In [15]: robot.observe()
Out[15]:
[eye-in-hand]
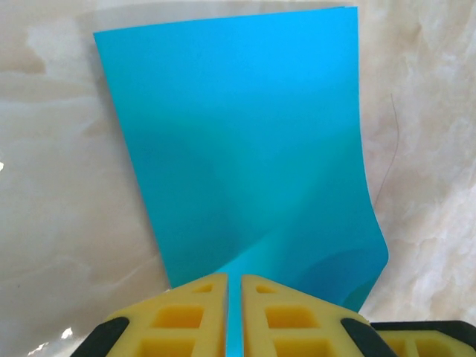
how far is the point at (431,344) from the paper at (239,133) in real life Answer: about 88 mm
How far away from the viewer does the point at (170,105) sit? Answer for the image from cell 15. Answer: about 86 mm
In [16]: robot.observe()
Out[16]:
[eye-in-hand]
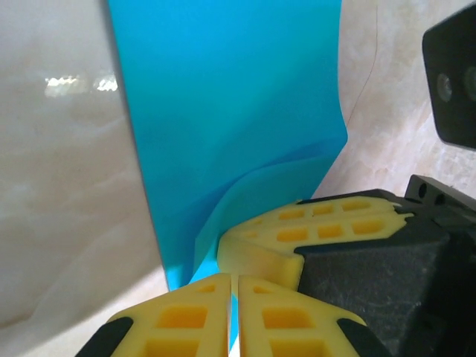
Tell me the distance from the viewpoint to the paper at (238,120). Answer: about 102 mm
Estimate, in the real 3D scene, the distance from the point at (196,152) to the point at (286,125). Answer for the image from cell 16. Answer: about 44 mm
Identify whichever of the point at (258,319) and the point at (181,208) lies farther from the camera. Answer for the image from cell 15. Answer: the point at (181,208)
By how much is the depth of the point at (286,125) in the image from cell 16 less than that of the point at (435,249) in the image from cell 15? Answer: 64 mm
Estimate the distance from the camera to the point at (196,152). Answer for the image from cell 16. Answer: about 95 mm
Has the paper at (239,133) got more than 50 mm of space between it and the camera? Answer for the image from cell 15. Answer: yes
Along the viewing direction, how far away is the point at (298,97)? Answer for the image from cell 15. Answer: about 108 mm
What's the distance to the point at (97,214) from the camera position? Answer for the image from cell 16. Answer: about 80 mm
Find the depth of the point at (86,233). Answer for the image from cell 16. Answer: about 80 mm
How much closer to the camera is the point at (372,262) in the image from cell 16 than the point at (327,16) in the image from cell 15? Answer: 33 mm
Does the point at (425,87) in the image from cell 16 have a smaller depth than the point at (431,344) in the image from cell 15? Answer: no
